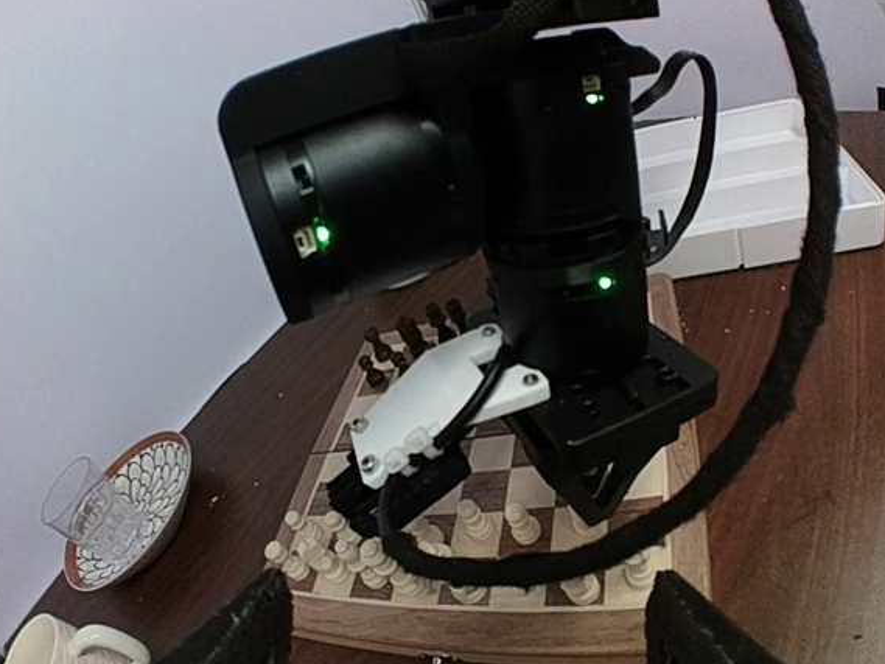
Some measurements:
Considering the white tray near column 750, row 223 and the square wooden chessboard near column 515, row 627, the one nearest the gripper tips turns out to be the square wooden chessboard.
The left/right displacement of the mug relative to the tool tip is two hundred seventy-four millimetres left.
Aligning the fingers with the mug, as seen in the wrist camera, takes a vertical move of two hundred fifty-five millimetres down.
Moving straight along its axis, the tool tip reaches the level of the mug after eighty-four millimetres.
